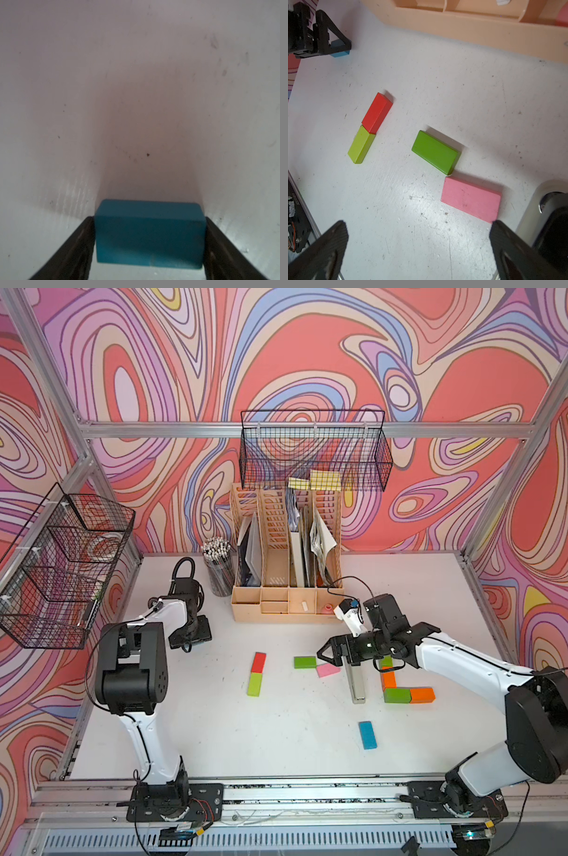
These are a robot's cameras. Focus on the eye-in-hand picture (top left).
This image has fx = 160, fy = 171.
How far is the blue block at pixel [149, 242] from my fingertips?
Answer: Around 0.013 m to the blue block at pixel [149, 242].
